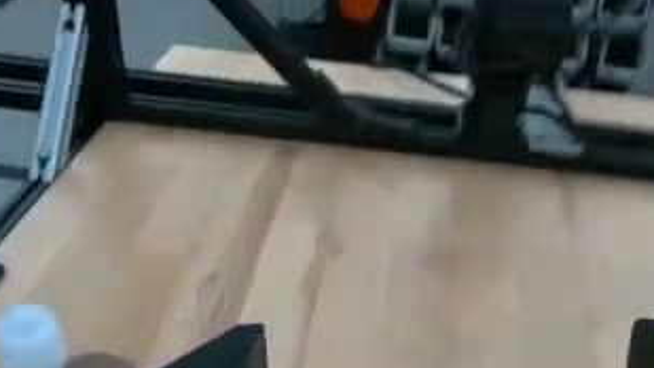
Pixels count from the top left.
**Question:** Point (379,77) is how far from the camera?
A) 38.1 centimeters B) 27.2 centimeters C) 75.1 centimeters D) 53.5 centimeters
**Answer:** C

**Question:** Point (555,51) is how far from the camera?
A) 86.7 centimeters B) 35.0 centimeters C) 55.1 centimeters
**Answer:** C

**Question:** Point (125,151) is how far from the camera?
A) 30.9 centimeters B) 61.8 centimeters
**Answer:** B

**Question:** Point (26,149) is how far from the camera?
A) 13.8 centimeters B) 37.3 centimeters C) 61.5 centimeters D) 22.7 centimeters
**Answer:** C

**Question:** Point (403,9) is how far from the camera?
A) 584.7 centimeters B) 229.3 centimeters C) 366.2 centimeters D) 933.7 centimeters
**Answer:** B

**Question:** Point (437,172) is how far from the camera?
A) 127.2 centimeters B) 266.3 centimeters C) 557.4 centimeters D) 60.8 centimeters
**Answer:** D

